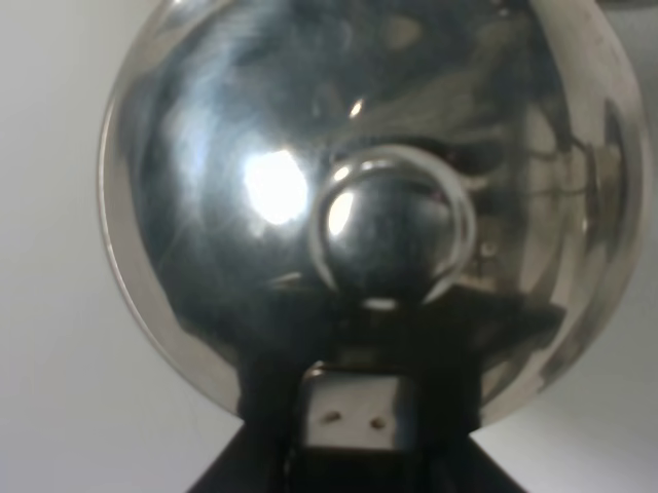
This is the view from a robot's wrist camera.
Out of the point at (589, 373) and the point at (4, 378), the one further from the camera is the point at (4, 378).
The Euclidean distance from the point at (42, 52) to the point at (589, 373) measures 10 inches.
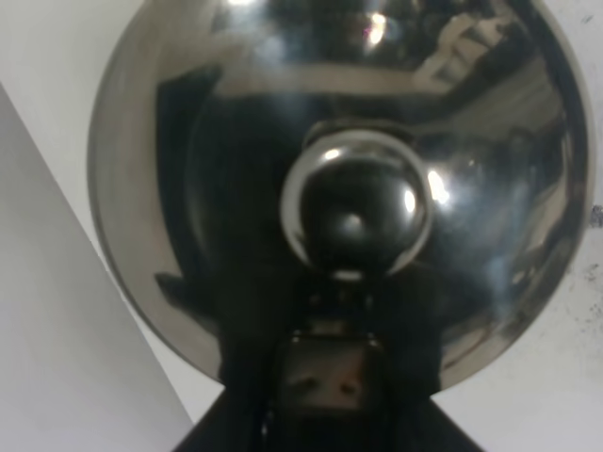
Out of the point at (577, 258) and the point at (554, 393), the one further from the camera is the point at (554, 393).
The Euclidean distance from the point at (74, 95) to the point at (554, 393) measures 10 inches.
